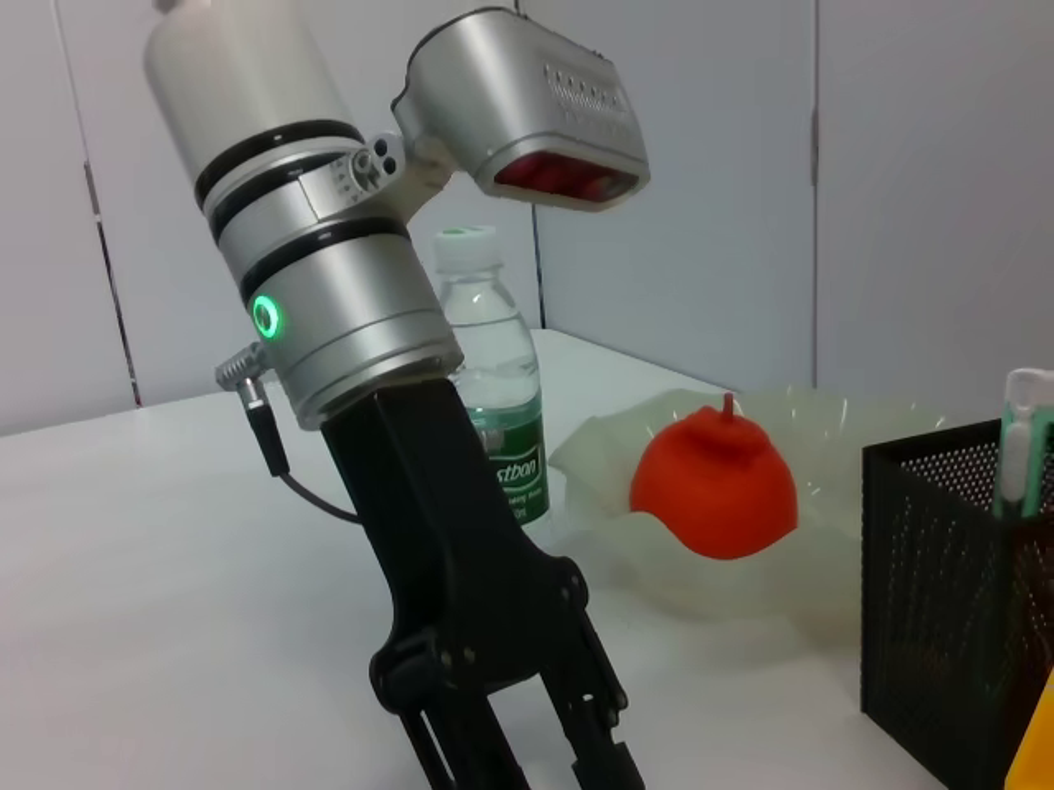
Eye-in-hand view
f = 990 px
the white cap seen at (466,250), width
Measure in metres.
0.021 metres
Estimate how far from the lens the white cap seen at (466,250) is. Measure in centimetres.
47.8 centimetres
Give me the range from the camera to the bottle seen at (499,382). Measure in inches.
19.3 inches
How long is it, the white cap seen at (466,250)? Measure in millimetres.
30 millimetres
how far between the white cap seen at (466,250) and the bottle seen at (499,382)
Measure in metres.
0.066 metres
